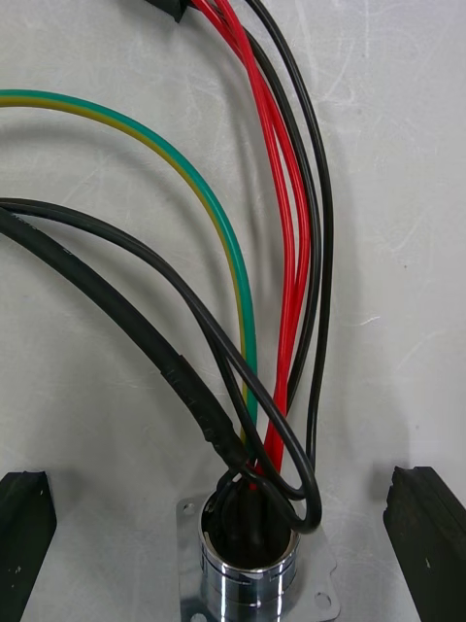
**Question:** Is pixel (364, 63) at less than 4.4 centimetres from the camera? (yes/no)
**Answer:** no

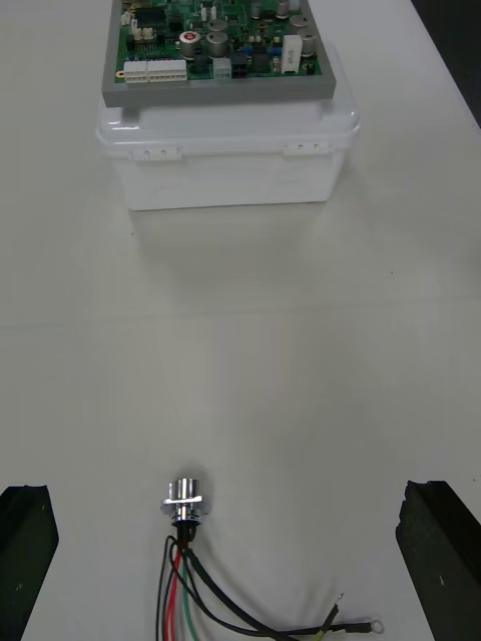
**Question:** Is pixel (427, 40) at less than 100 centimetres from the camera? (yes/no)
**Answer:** yes

